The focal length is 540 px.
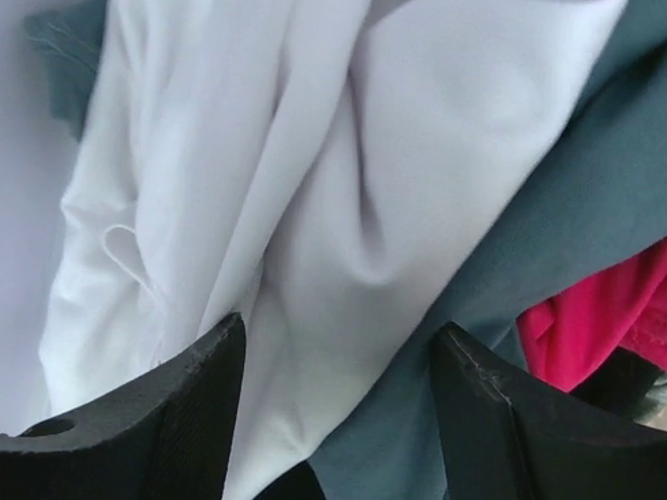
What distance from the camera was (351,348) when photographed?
0.456ft

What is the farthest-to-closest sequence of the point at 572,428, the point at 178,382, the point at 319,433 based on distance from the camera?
the point at 319,433, the point at 178,382, the point at 572,428

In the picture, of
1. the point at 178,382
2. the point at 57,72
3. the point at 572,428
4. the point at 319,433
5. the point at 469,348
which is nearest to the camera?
the point at 572,428

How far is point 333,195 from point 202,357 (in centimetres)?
4.8

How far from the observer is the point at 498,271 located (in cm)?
13.4

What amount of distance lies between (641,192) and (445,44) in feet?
0.20

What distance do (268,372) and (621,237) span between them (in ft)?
0.33

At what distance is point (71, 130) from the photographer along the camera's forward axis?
0.21m

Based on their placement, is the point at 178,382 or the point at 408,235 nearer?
the point at 178,382

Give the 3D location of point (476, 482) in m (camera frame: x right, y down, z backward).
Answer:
(0.027, 0.044, -0.098)

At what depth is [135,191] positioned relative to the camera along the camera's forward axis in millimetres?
217

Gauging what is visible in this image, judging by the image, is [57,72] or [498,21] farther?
[57,72]

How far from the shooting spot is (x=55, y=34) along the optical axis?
198mm

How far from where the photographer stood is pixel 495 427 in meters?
0.09

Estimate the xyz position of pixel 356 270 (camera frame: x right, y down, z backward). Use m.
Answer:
(0.006, 0.005, -0.130)

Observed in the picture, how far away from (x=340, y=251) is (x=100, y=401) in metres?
0.06

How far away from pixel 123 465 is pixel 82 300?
0.18 metres

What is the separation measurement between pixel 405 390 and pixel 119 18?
0.551ft

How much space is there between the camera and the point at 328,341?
0.461 feet

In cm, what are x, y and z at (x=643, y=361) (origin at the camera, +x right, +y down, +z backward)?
(10.4, 3.8, -17.4)

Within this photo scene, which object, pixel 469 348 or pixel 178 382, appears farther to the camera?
pixel 469 348

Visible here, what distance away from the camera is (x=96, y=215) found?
0.724 ft

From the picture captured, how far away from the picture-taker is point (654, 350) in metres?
0.16
